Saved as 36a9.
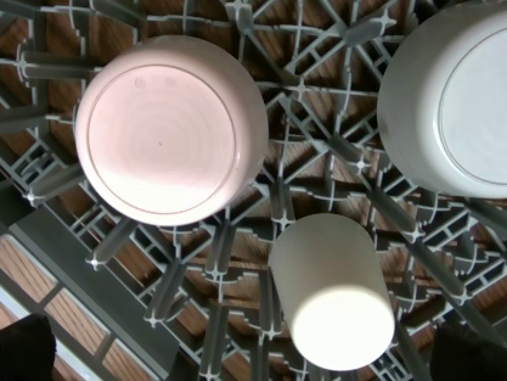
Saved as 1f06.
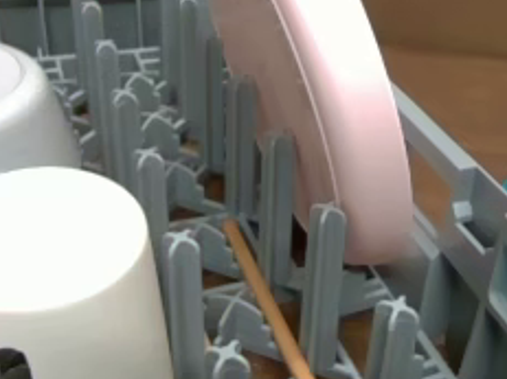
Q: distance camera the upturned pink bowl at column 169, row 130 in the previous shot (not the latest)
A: Around 20.8 centimetres
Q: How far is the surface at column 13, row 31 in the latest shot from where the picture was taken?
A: Around 47.2 centimetres
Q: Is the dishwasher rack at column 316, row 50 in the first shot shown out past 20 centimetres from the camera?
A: Yes
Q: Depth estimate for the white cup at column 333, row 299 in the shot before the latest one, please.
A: Around 21.1 centimetres
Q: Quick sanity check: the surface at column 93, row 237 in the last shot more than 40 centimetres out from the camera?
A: No
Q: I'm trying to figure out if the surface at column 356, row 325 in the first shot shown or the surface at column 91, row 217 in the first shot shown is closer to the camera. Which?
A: The surface at column 356, row 325 in the first shot shown
